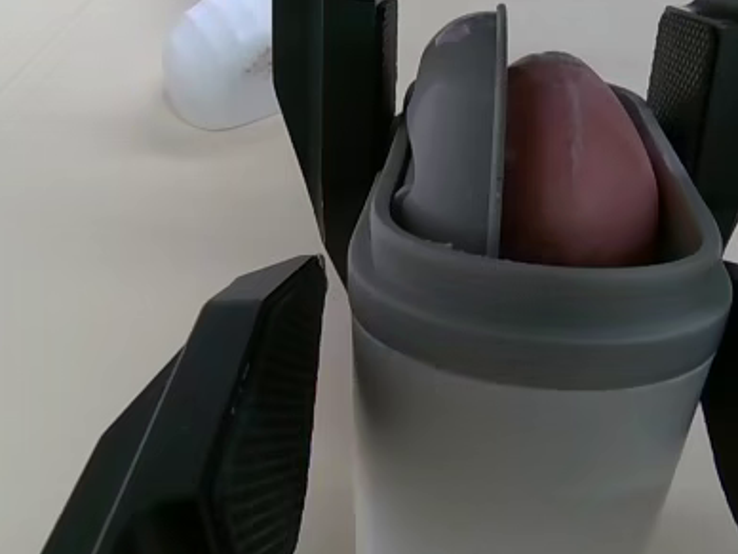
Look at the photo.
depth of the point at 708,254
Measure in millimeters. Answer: around 75 mm
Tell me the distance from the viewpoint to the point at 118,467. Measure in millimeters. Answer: around 65 mm
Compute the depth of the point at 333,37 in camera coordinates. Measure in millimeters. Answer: around 104 mm
